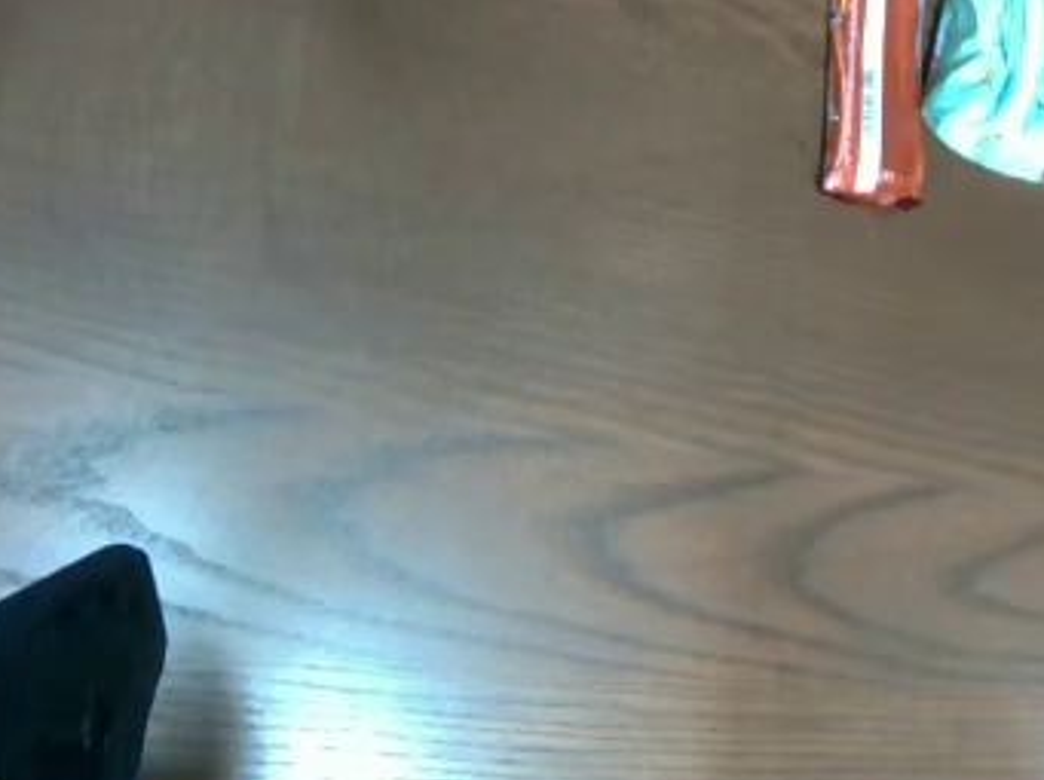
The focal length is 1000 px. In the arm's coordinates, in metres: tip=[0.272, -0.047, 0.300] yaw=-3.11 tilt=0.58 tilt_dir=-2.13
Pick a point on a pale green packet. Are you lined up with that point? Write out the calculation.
Pale green packet: pixel (996, 56)
Where the gripper would land: (349, 348)
Error right in the picture ≈ 0.277 m
Error up in the picture ≈ 0.129 m
Picture right, in the arm's axes = (cos(yaw), sin(yaw)) = (cos(-3.11), sin(-3.11)) = (-1.000, -0.032)
Picture up, in the arm's axes = (-sin(yaw), cos(yaw)) = (0.032, -1.000)
Move = error right · picture right + error up · picture up = 0.277 · (-1.000, -0.032) + 0.129 · (0.032, -1.000) = (-0.273, -0.138) m
Target = tip + move = (0.272, -0.047) + (-0.273, -0.138) = (-0.001, -0.185) m
Distance to move = √((-0.273)² + (-0.138)²) = 0.306 m
Lined up (within 0.02 m)? 0.306 ≥ 0.02, so no
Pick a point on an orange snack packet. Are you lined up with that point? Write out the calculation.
Orange snack packet: pixel (874, 133)
Where the gripper would land: (349, 348)
Error right in the picture ≈ 0.225 m
Error up in the picture ≈ 0.094 m
Picture right, in the arm's axes = (cos(yaw), sin(yaw)) = (cos(-3.11), sin(-3.11)) = (-1.000, -0.032)
Picture up, in the arm's axes = (-sin(yaw), cos(yaw)) = (0.032, -1.000)
Move = error right · picture right + error up · picture up = 0.225 · (-1.000, -0.032) + 0.094 · (0.032, -1.000) = (-0.222, -0.101) m
Target = tip + move = (0.272, -0.047) + (-0.222, -0.101) = (0.050, -0.148) m
Distance to move = √((-0.222)² + (-0.101)²) = 0.244 m
Lined up (within 0.02 m)? 0.244 ≥ 0.02, so no
